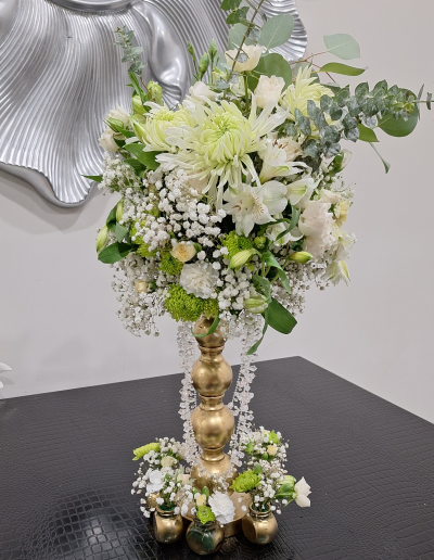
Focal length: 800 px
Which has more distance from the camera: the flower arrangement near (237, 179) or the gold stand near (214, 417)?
Farther: the gold stand
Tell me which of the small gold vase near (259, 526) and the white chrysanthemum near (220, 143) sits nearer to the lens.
The nearer one is the white chrysanthemum.
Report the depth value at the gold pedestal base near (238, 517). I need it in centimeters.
The camera is 101.4 centimeters from the gold pedestal base near (238, 517).
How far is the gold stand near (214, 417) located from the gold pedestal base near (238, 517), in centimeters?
Just about 13.0 centimeters.
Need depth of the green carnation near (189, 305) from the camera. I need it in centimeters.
The camera is 90.2 centimeters from the green carnation near (189, 305).
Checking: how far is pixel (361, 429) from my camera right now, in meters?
The depth is 1.314 meters.
